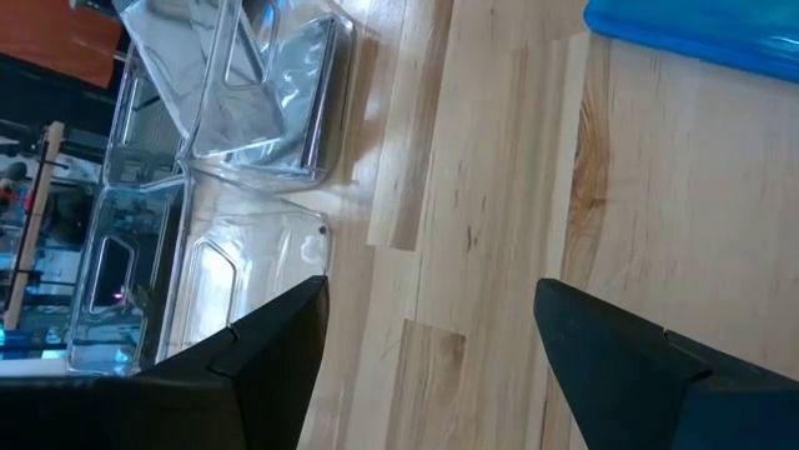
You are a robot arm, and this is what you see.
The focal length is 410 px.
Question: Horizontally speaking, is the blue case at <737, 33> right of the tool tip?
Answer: Yes

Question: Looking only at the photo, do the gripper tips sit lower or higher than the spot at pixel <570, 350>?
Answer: Higher

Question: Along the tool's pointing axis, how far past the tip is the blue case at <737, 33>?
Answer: 0.069 m

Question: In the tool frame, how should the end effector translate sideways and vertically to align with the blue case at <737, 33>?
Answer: Right: 0.114 m, up: 0.073 m

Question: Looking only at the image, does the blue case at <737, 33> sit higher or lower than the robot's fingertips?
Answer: Higher

